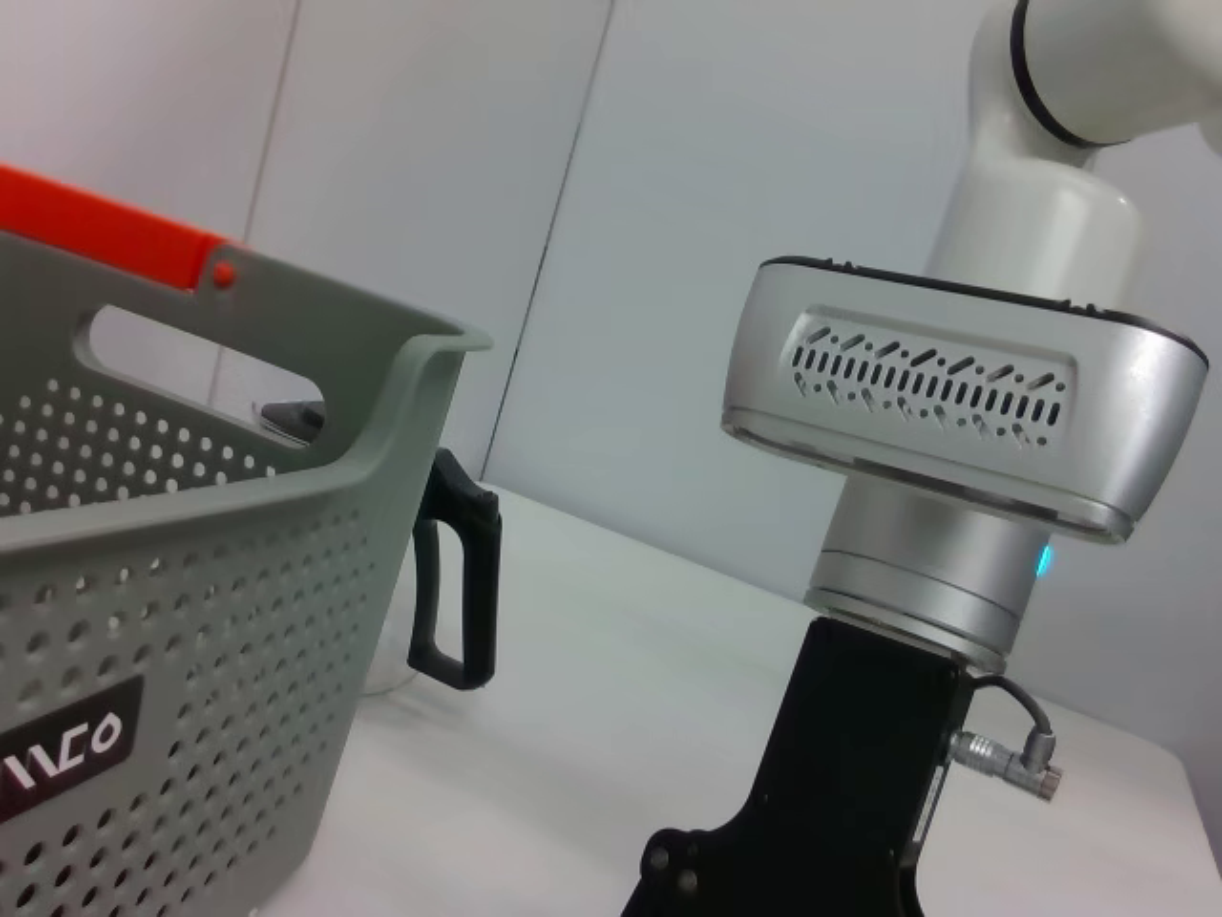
1. From the gripper camera's point of view, where exactly is the black looped handle? Please answer with x, y, z in cm using the axes x right, y down, z forward.
[-6.3, 1.5, 50.7]
